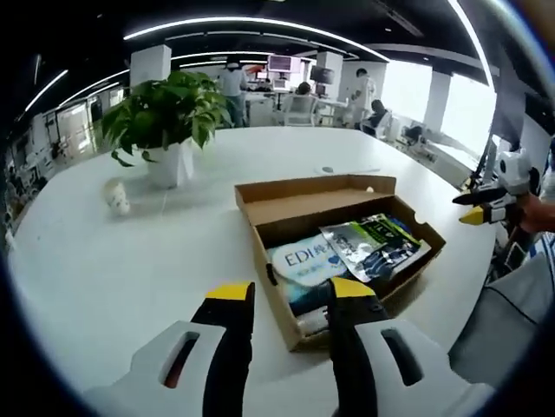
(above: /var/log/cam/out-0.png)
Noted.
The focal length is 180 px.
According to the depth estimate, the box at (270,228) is twenty-five centimetres from the camera.
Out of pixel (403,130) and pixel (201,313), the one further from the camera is pixel (403,130).
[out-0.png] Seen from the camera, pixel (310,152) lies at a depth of seventy-two centimetres.
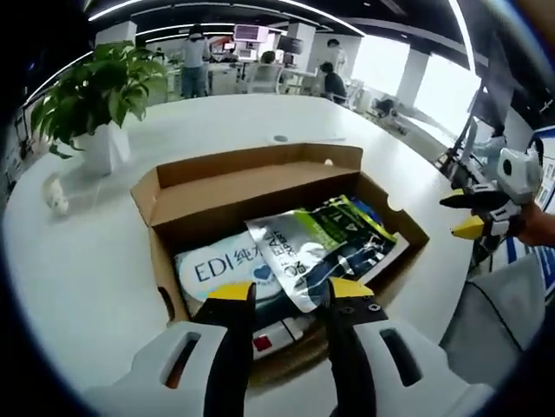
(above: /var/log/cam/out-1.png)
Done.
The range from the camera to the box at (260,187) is twenty-two centimetres.
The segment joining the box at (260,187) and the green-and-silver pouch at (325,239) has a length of ten centimetres.
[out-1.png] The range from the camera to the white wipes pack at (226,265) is sixteen centimetres.
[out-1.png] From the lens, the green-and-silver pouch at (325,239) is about twenty centimetres away.
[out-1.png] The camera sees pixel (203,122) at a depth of fifty-two centimetres.
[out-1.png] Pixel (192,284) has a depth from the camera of fourteen centimetres.
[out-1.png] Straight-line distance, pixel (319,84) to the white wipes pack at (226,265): four hundred three centimetres.
